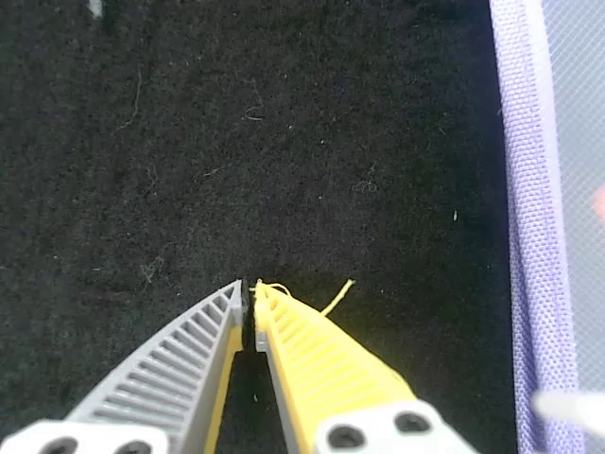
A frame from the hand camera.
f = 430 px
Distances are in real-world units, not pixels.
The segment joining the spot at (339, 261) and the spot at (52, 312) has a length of 3.6 inches.
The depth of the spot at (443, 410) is 5.5 inches.
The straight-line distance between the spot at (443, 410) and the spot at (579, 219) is 3.0 inches.
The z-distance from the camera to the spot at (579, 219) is 5.6 inches.
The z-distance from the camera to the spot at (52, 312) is 5.3 inches.
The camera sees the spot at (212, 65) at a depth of 5.6 inches.
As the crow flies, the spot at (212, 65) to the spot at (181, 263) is 2.6 inches.
